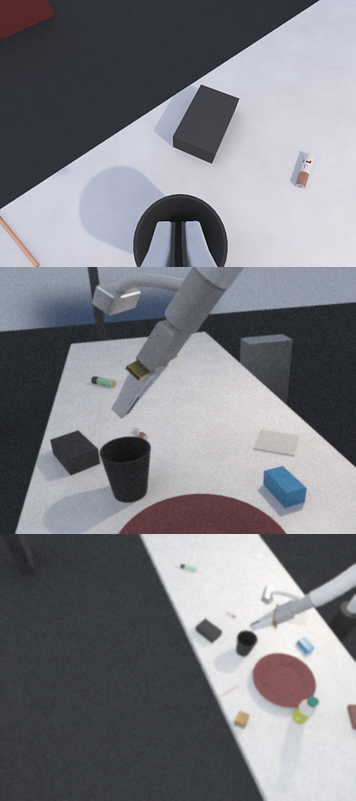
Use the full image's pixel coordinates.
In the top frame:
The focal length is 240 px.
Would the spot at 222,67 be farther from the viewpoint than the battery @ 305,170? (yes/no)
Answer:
Yes
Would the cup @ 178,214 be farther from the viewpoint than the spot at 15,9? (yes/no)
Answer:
No
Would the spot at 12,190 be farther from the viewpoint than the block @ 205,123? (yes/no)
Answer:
Yes
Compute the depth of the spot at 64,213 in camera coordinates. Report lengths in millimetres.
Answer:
Roughly 266 millimetres.
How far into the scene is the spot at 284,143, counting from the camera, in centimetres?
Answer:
It's 30.5 centimetres away.
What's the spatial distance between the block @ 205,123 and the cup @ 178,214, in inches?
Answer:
Around 4.3 inches, point to point.
